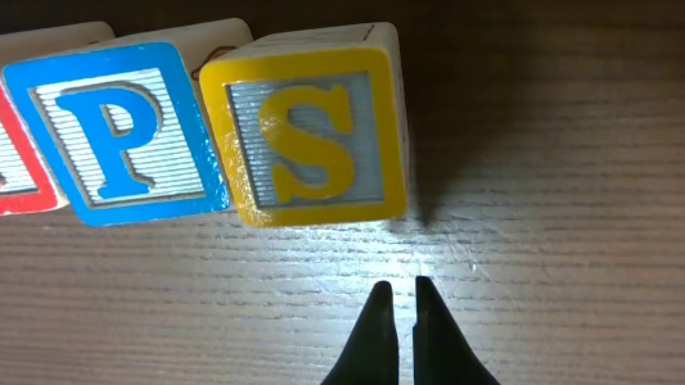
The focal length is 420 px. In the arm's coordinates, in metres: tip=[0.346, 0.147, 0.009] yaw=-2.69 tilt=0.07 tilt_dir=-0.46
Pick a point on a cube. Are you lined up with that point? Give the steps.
Cube: pixel (303, 89)
Going straight down, the gripper lands at: (395, 265)
Gap right in the picture: about -0.013 m
Gap up in the picture: about 0.054 m
Picture right, in the arm's axes = (cos(yaw), sin(yaw)) = (cos(-2.69), sin(-2.69)) = (-0.900, -0.436)
Picture up, in the arm's axes = (-sin(yaw), cos(yaw)) = (0.436, -0.900)
Move = gap right * picture right + gap up * picture up = -0.013 * (-0.900, -0.436) + 0.054 * (0.436, -0.900) = (0.035, -0.043) m
New position = tip + move = (0.346, 0.147) + (0.035, -0.043) = (0.381, 0.104) m
Distance to move = sqrt(0.035^2 + (-0.043)^2) = 0.055 m
Lined up (within 0.02 m)? 0.055 >= 0.02, so no
